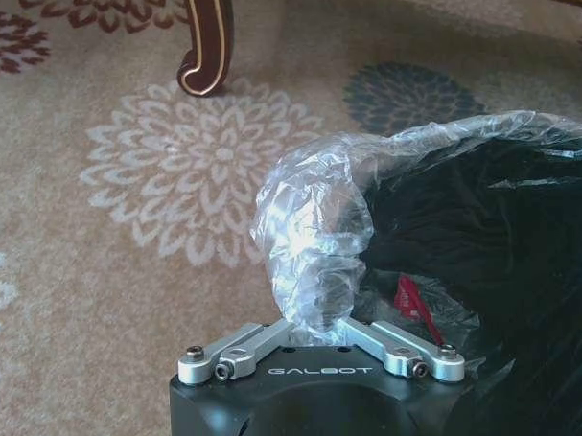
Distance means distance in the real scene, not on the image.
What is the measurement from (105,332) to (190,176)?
0.887ft

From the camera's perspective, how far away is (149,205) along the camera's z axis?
0.571 m

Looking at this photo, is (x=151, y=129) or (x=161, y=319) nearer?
(x=161, y=319)

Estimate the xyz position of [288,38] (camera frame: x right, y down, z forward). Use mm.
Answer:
(-7, -428, 909)

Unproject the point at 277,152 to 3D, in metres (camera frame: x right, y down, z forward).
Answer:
(-0.024, -0.118, 0.687)

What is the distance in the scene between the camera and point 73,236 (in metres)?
0.518

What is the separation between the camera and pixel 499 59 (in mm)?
1061

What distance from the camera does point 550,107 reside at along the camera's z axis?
3.164 ft

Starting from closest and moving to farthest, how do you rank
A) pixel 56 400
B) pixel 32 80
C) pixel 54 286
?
1. pixel 56 400
2. pixel 54 286
3. pixel 32 80

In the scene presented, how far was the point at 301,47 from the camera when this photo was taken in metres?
0.899

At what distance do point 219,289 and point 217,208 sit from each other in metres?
0.138

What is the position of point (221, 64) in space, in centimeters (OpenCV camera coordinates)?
(-12.3, -27.3, 67.6)

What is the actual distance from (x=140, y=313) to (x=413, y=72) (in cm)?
82.8

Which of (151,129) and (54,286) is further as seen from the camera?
(151,129)

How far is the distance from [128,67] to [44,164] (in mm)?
274

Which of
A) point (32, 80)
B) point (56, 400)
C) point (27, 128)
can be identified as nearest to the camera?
point (56, 400)

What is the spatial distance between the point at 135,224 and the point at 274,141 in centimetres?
29.3

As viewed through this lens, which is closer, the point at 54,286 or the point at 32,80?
the point at 54,286

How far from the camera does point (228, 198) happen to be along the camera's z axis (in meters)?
0.608

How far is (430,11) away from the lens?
1.151 m

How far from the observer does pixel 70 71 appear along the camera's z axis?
70.2 centimetres

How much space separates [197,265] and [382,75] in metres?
0.648

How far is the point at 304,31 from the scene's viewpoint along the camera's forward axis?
94.4 centimetres
